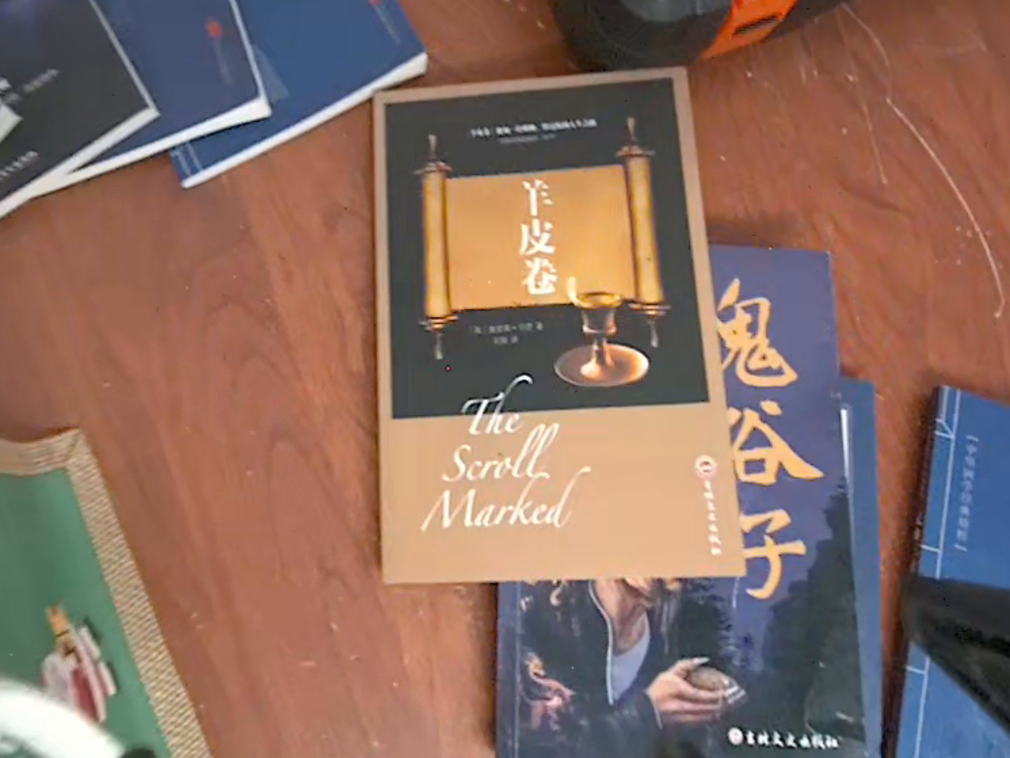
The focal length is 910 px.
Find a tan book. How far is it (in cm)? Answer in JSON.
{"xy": [548, 332], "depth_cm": 40.2}
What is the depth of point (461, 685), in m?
0.385
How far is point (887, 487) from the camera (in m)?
0.419
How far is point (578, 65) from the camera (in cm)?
45.6
